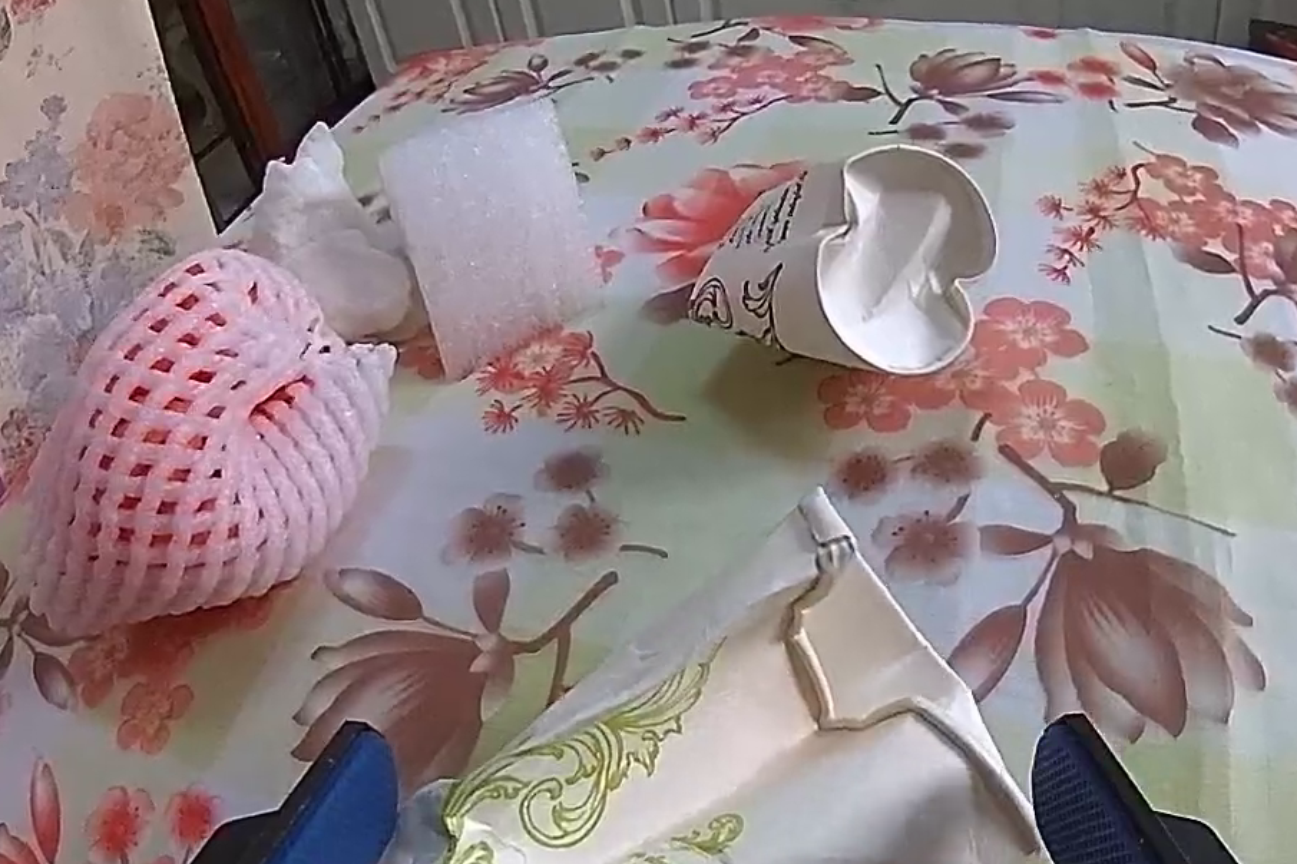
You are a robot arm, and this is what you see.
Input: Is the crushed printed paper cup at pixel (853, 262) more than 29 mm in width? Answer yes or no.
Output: yes
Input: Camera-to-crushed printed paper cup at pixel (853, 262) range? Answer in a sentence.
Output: The depth is 179 mm.
